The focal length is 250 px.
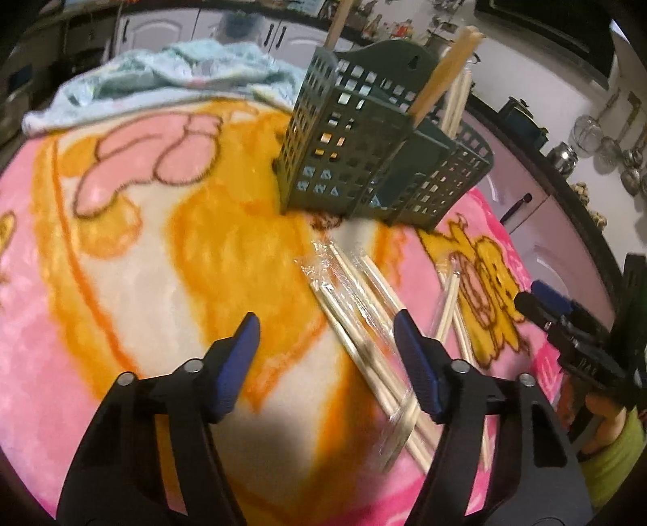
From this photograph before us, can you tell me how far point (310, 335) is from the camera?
142 mm

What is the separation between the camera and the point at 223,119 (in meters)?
0.241

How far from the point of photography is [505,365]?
19.2cm

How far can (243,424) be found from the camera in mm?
99

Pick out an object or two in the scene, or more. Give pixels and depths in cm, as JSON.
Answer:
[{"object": "dark green slotted utensil caddy", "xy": [356, 162], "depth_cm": 17.0}, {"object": "pale blue towel", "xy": [162, 73], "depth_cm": 21.6}]

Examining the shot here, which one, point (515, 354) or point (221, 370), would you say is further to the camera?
point (515, 354)

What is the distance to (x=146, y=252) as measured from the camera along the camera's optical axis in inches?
5.02

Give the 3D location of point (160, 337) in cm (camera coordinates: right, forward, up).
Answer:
(-8.6, 10.6, -4.2)

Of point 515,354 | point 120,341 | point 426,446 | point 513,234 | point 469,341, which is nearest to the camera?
point 120,341

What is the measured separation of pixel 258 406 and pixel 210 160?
0.196 metres

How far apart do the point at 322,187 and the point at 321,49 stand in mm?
110

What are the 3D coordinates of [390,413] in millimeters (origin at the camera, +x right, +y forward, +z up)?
(41, 127, -96)

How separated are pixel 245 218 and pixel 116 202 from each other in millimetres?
105

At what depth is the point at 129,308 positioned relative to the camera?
106 mm

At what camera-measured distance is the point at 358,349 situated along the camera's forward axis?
5.68 inches

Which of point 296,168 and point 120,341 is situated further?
point 296,168

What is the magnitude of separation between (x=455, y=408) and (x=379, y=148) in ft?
0.530

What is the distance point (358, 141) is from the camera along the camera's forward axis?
154 mm
